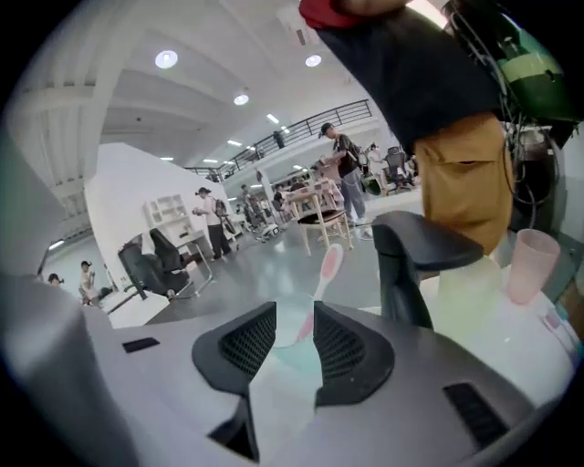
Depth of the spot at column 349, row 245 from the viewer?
~1.45m
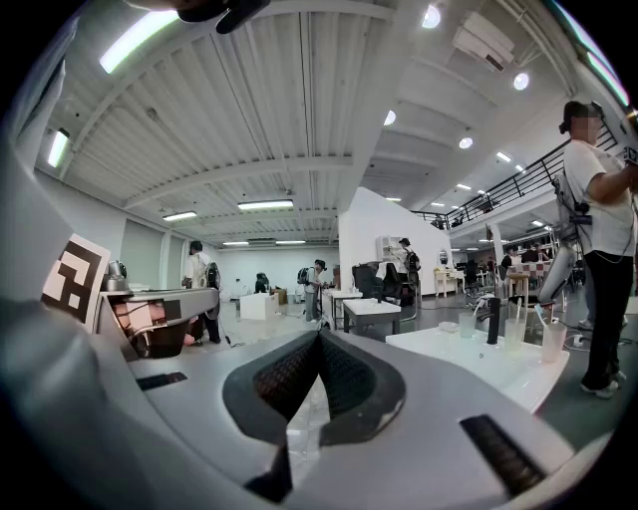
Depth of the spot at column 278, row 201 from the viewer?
~2.74m
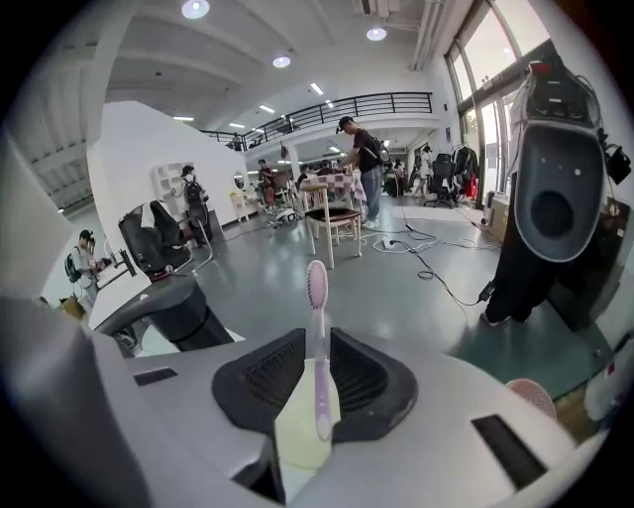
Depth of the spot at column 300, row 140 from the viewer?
~4.61m
